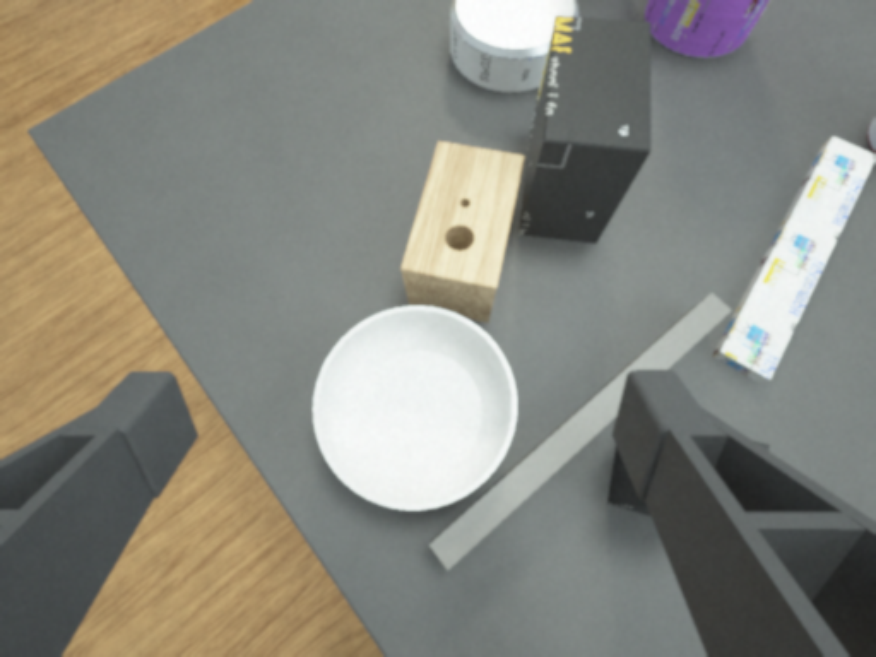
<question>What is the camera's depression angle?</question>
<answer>About 71 deg</answer>
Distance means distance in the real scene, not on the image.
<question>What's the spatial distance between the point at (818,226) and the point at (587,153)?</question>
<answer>About 17cm</answer>
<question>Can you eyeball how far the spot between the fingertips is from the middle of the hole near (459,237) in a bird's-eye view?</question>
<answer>About 10cm</answer>
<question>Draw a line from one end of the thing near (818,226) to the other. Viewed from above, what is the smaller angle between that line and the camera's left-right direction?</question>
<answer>About 55 deg</answer>
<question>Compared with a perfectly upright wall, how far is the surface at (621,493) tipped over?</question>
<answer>About 0 deg</answer>
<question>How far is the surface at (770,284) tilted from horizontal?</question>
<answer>About 0 deg</answer>
